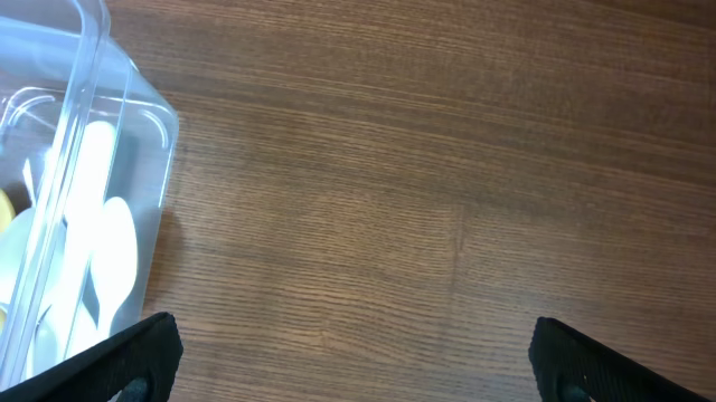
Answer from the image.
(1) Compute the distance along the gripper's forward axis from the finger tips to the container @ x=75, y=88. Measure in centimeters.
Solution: about 6.3 centimeters
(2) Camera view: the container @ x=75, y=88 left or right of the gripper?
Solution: left
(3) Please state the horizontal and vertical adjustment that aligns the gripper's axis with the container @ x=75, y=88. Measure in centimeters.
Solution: left by 10.2 centimeters / up by 5.4 centimeters
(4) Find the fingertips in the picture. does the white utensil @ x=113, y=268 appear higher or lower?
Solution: higher
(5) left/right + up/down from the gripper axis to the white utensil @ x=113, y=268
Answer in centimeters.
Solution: left by 13.4 centimeters / down by 4.6 centimeters
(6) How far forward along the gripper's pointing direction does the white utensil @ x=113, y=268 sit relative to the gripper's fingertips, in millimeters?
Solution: about 93 millimeters
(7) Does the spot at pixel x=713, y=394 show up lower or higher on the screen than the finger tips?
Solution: lower
